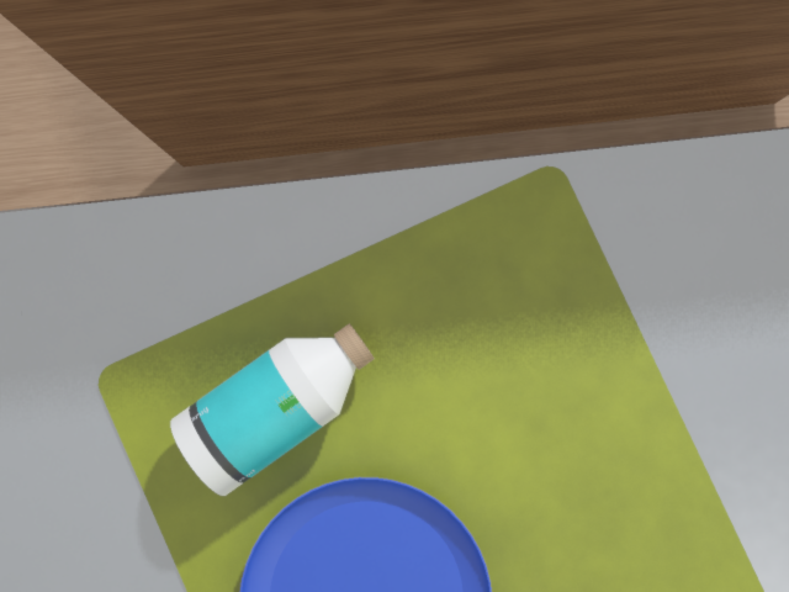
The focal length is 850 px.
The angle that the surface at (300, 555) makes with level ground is 0 degrees.
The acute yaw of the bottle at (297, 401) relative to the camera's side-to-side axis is 35 degrees.
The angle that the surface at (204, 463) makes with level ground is 11 degrees.
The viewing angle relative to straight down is 3 degrees.
